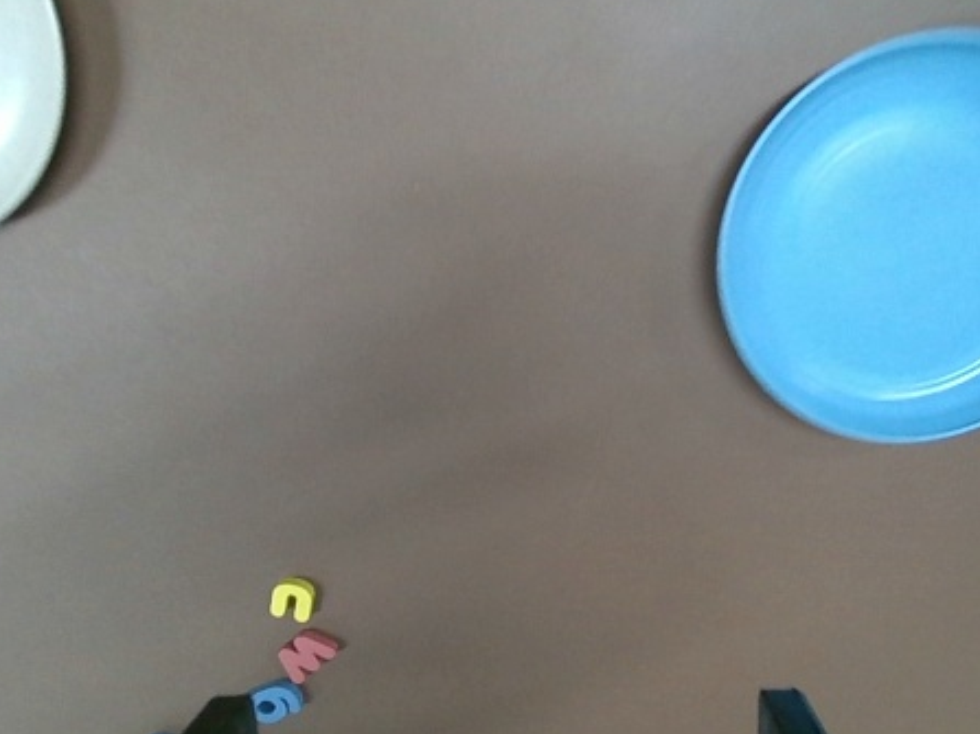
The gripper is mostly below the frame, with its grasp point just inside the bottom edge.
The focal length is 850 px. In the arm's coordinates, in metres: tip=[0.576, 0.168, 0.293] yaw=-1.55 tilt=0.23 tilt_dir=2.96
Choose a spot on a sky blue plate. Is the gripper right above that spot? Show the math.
Sky blue plate: pixel (935, 215)
Going straight down, the gripper lands at: (565, 319)
Offset right in the picture ~ 0.185 m
Offset up in the picture ~ 0.053 m
Picture right, in the arm's axes = (cos(yaw), sin(yaw)) = (cos(-1.55), sin(-1.55)) = (0.021, -1.000)
Picture up, in the arm's axes = (-sin(yaw), cos(yaw)) = (1.000, 0.021)
Move = offset right * picture right + offset up * picture up = 0.185 * (0.021, -1.000) + 0.053 * (1.000, 0.021) = (0.057, -0.184) m
Target = tip + move = (0.576, 0.168) + (0.057, -0.184) = (0.633, -0.016) m
Length of the move = sqrt(0.057**2 + (-0.184)**2) = 0.193 m
Lined up (within 0.02 m)? 0.193 >= 0.02, so no
